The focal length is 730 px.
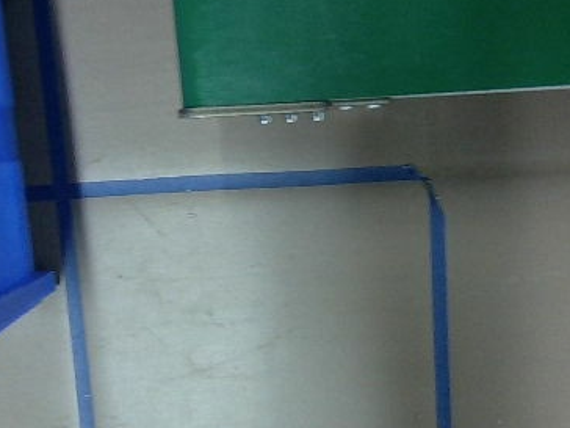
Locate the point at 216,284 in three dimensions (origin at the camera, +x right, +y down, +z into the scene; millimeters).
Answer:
(-44, 46, 473)

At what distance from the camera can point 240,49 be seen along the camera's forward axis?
38.7cm

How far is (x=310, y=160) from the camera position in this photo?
46.3cm

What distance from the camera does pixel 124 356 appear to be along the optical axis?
479mm

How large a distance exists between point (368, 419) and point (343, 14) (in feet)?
0.858

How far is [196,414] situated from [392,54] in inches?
10.45

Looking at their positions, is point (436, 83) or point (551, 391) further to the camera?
point (551, 391)

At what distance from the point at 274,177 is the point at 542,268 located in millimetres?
183

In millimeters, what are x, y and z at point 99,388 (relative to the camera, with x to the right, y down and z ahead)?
(-124, 116, 481)

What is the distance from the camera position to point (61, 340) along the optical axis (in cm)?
47.8

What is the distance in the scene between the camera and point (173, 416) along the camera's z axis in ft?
1.584

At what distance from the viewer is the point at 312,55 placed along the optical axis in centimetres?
38.7

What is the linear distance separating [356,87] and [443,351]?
0.193 meters

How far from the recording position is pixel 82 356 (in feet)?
1.571

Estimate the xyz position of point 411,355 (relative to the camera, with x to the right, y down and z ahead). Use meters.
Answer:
(0.083, 0.093, 0.477)

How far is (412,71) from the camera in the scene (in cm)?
38.8

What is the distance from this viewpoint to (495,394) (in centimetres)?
47.9

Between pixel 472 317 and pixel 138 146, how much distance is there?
0.795ft

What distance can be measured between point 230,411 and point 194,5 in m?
0.260

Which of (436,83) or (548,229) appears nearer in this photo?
(436,83)

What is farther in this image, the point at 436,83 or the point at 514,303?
the point at 514,303
